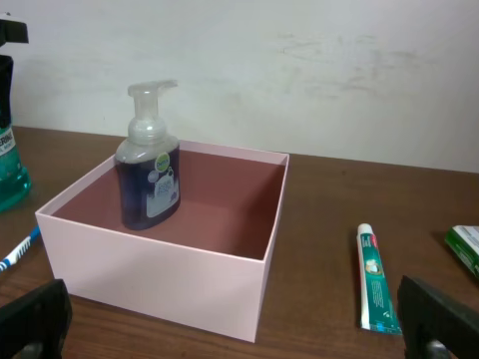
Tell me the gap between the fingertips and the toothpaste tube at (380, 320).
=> That's about 250 millimetres.
